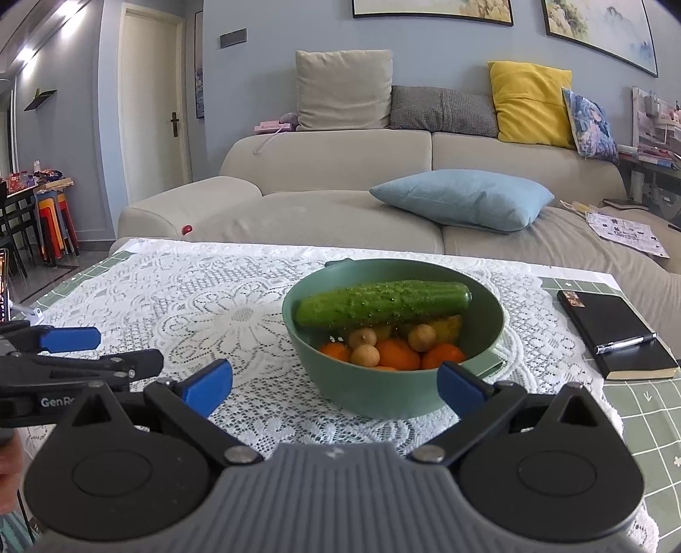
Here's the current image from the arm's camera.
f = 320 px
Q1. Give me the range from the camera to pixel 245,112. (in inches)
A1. 58.3

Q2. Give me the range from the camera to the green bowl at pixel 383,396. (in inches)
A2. 8.2

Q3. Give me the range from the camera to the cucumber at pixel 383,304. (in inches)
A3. 10.7

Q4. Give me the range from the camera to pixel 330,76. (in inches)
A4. 47.8

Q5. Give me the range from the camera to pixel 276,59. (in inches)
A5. 52.0

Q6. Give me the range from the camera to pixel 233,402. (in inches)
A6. 10.9

